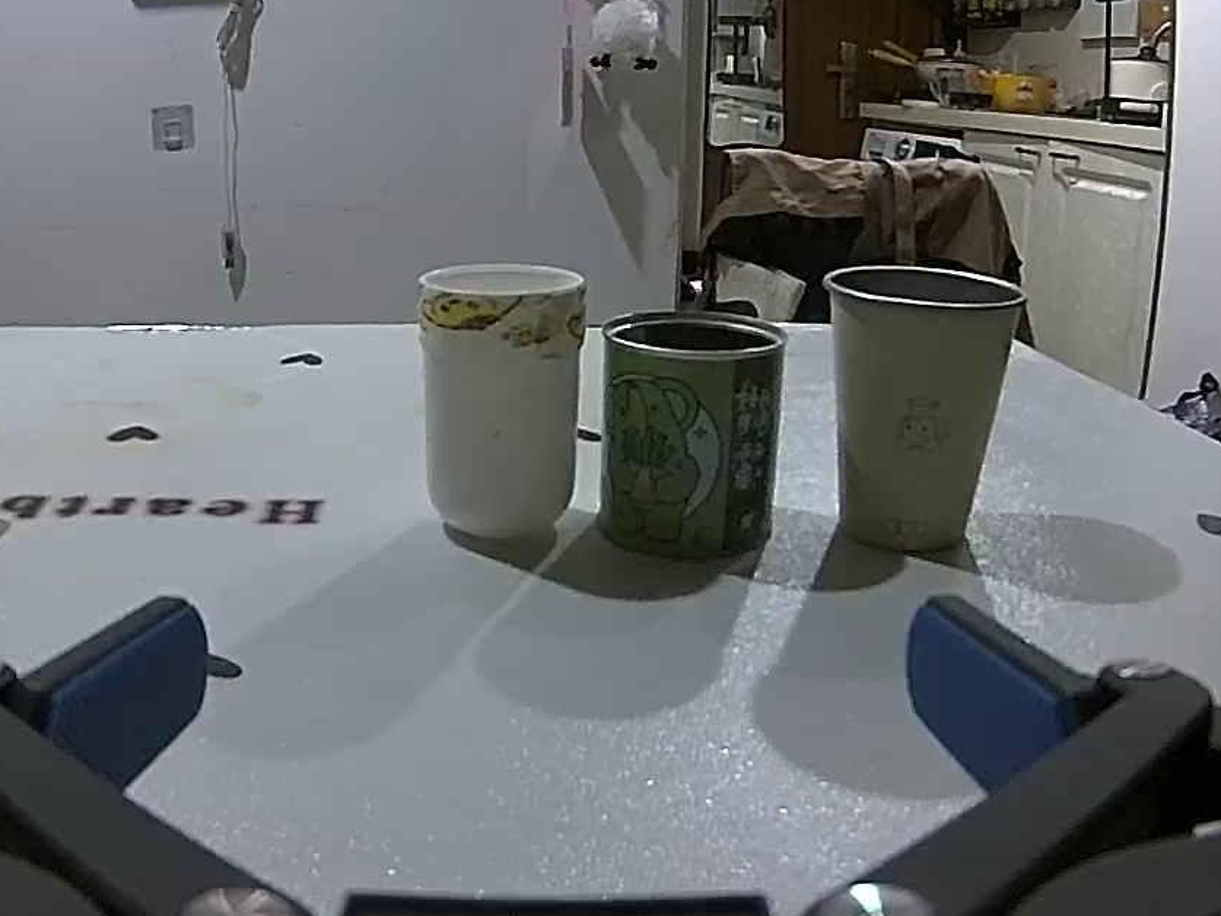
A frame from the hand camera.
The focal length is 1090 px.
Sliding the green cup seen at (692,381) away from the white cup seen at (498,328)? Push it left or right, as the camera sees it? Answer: right
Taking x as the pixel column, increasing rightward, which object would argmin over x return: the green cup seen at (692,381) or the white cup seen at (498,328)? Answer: the white cup
